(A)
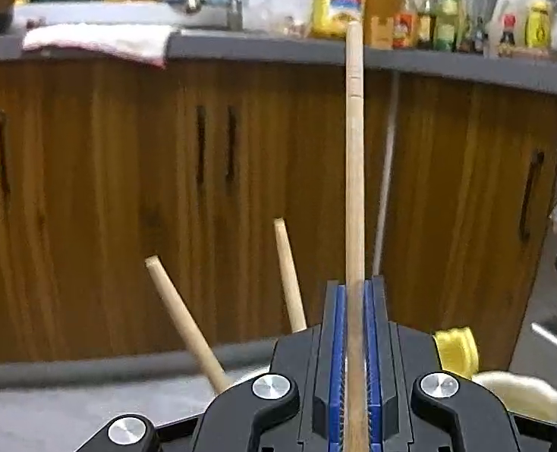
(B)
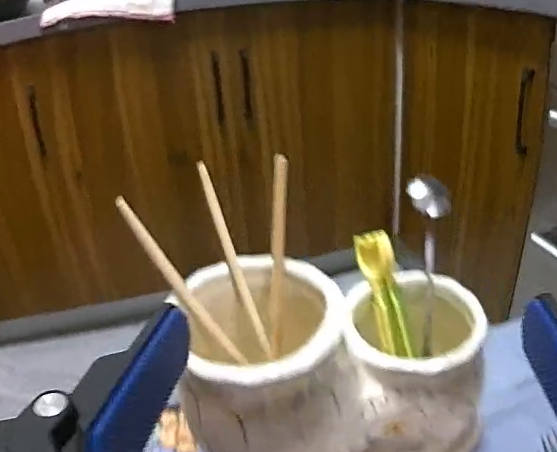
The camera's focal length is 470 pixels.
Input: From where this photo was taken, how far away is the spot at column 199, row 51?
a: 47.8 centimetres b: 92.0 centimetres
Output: b
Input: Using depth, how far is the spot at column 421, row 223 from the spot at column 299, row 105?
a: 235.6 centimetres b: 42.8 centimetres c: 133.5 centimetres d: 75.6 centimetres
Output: b
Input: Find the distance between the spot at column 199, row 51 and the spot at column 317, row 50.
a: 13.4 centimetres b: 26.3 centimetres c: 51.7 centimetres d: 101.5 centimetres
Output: b
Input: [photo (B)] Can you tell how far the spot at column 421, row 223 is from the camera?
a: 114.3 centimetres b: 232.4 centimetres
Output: a
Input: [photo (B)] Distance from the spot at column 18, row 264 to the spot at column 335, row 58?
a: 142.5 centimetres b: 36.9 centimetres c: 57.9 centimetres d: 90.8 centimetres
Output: d
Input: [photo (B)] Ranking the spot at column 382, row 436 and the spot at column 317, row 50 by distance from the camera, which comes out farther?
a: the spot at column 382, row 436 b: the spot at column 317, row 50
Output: b
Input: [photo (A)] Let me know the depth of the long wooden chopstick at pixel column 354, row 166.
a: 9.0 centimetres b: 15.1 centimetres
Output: b
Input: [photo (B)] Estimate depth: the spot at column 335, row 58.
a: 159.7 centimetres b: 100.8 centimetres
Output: b
